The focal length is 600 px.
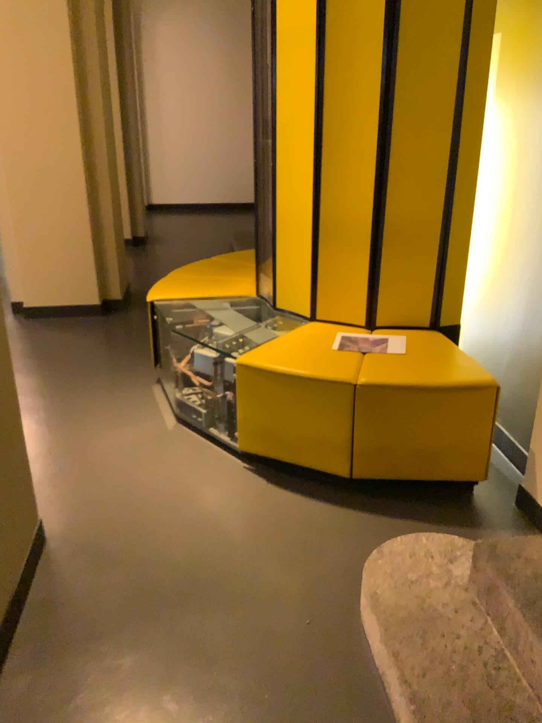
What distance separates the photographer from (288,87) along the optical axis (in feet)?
8.67

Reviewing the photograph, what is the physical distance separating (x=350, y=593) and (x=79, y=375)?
2.18 metres

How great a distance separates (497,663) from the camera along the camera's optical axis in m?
1.48

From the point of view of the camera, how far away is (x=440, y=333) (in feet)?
9.03

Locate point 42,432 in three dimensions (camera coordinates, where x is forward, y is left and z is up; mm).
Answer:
(2867, 1080, -373)

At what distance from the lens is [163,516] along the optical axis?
227 cm

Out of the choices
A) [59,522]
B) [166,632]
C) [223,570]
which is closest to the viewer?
[166,632]

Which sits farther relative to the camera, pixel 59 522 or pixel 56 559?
pixel 59 522

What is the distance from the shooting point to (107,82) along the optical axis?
4.21 m

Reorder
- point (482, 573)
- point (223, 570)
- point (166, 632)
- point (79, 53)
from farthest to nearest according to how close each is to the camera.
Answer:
point (79, 53) > point (223, 570) > point (166, 632) > point (482, 573)

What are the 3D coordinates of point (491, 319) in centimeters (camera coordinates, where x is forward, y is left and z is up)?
(278, -102, 16)

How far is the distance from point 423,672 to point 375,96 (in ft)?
6.73

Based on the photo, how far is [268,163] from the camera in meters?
2.83

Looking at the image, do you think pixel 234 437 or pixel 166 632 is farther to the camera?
pixel 234 437

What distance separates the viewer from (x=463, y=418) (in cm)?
227

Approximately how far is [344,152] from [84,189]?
2.39m

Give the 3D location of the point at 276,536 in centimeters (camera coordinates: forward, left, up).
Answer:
(216, -2, -65)

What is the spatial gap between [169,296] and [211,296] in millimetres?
234

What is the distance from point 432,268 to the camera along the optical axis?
105 inches

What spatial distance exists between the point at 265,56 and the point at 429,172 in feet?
2.99

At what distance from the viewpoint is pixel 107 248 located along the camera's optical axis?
4.53 metres

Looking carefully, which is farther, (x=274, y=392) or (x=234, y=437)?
(x=234, y=437)

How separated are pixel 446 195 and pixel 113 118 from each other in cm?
278
